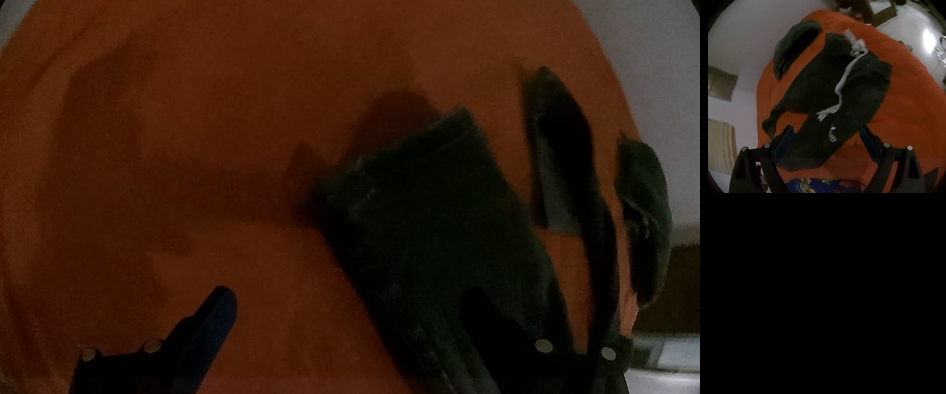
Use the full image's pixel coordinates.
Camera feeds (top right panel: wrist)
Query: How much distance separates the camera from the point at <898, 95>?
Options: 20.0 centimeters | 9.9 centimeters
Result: 20.0 centimeters
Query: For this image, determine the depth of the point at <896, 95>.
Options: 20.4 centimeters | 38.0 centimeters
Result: 20.4 centimeters
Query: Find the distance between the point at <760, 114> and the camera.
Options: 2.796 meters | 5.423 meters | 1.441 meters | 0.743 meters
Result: 0.743 meters
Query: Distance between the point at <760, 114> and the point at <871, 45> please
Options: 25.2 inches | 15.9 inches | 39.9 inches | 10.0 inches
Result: 39.9 inches
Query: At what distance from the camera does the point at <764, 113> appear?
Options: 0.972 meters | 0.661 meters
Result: 0.661 meters
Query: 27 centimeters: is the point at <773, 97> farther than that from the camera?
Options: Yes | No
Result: Yes
